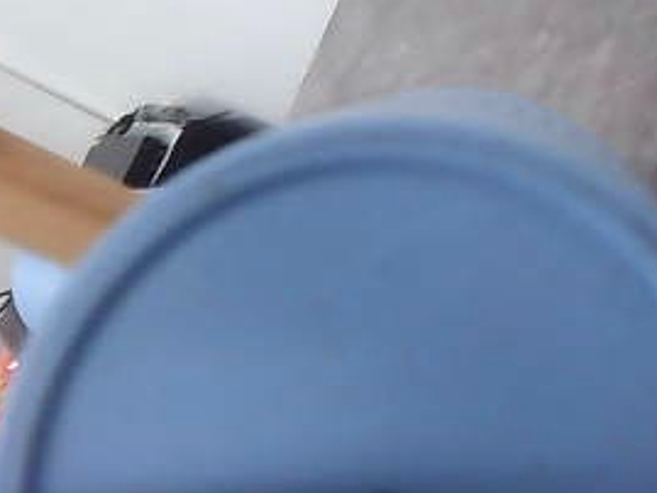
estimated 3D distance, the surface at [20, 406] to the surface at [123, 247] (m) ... 0.013
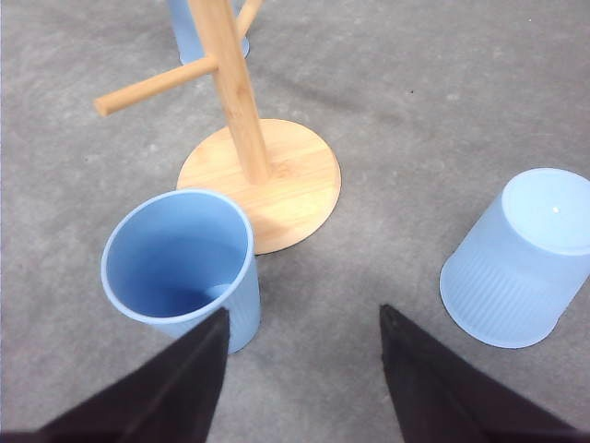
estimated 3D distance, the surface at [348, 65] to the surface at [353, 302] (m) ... 0.285
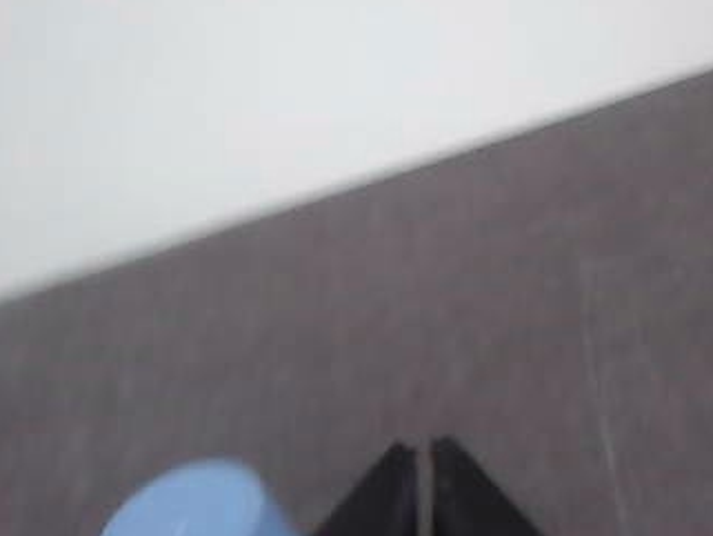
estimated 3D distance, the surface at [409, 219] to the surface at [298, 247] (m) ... 0.082
